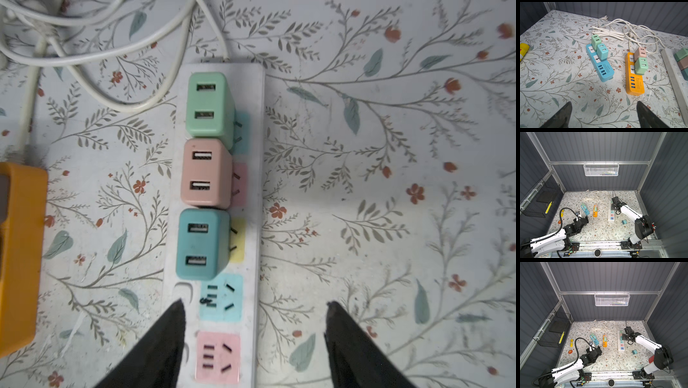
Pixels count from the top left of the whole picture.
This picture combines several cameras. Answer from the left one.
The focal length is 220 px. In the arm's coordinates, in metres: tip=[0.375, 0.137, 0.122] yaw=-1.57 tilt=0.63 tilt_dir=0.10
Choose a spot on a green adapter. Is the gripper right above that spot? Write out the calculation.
Green adapter: pixel (207, 104)
Where the gripper would land: (261, 272)
Offset right in the picture ≈ -0.032 m
Offset up in the picture ≈ 0.107 m
Picture right, in the arm's axes = (cos(yaw), sin(yaw)) = (cos(-1.57), sin(-1.57)) = (0.001, -1.000)
Picture up, in the arm's axes = (-sin(yaw), cos(yaw)) = (1.000, 0.001)
Move = offset right * picture right + offset up * picture up = -0.032 * (0.001, -1.000) + 0.107 * (1.000, 0.001) = (0.107, 0.032) m
Goal = tip + move = (0.375, 0.137) + (0.107, 0.032) = (0.482, 0.169) m
Distance to move = sqrt(0.107^2 + 0.032^2) = 0.112 m
Lined up (within 0.02 m)? 0.112 >= 0.02, so no
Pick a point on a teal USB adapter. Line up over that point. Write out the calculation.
Teal USB adapter: pixel (200, 243)
Where the gripper would land: (261, 272)
Offset right in the picture ≈ -0.034 m
Offset up in the picture ≈ 0.025 m
Picture right, in the arm's axes = (cos(yaw), sin(yaw)) = (cos(-1.57), sin(-1.57)) = (0.001, -1.000)
Picture up, in the arm's axes = (-sin(yaw), cos(yaw)) = (1.000, 0.001)
Move = offset right * picture right + offset up * picture up = -0.034 * (0.001, -1.000) + 0.025 * (1.000, 0.001) = (0.025, 0.034) m
Goal = tip + move = (0.375, 0.137) + (0.025, 0.034) = (0.400, 0.171) m
Distance to move = sqrt(0.025^2 + 0.034^2) = 0.042 m
Lined up to begin with (within 0.02 m)? 0.042 >= 0.02, so no
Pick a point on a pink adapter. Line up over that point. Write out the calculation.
Pink adapter: pixel (204, 173)
Where the gripper would land: (261, 272)
Offset right in the picture ≈ -0.033 m
Offset up in the picture ≈ 0.065 m
Picture right, in the arm's axes = (cos(yaw), sin(yaw)) = (cos(-1.57), sin(-1.57)) = (0.001, -1.000)
Picture up, in the arm's axes = (-sin(yaw), cos(yaw)) = (1.000, 0.001)
Move = offset right * picture right + offset up * picture up = -0.033 * (0.001, -1.000) + 0.065 * (1.000, 0.001) = (0.065, 0.033) m
Goal = tip + move = (0.375, 0.137) + (0.065, 0.033) = (0.440, 0.170) m
Distance to move = sqrt(0.065^2 + 0.033^2) = 0.073 m
Lined up to begin with (within 0.02 m)? 0.073 >= 0.02, so no
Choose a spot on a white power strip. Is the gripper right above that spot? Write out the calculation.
White power strip: pixel (255, 201)
Where the gripper would land: (261, 272)
Offset right in the picture ≈ -0.005 m
Offset up in the picture ≈ 0.053 m
Picture right, in the arm's axes = (cos(yaw), sin(yaw)) = (cos(-1.57), sin(-1.57)) = (0.001, -1.000)
Picture up, in the arm's axes = (-sin(yaw), cos(yaw)) = (1.000, 0.001)
Move = offset right * picture right + offset up * picture up = -0.005 * (0.001, -1.000) + 0.053 * (1.000, 0.001) = (0.053, 0.005) m
Goal = tip + move = (0.375, 0.137) + (0.053, 0.005) = (0.428, 0.142) m
Distance to move = sqrt(0.053^2 + 0.005^2) = 0.053 m
Lined up (within 0.02 m)? 0.053 >= 0.02, so no
